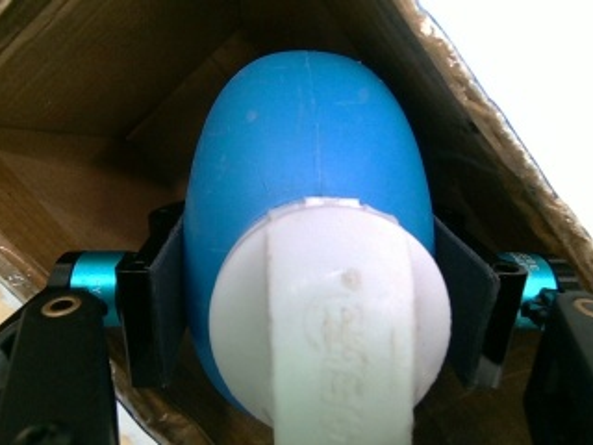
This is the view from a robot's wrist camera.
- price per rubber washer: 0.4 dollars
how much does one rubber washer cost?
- each rubber washer costs 0.4 dollars.
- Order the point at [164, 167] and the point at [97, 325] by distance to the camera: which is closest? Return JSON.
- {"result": "point at [97, 325]"}
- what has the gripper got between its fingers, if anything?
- it's holding a rounded blue object with a white round part on it.
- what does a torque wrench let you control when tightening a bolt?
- how tight it gets
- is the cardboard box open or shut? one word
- open
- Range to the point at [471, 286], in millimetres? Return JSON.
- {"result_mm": 84}
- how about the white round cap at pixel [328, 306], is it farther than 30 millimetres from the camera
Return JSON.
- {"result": true}
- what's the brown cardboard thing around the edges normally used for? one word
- storage
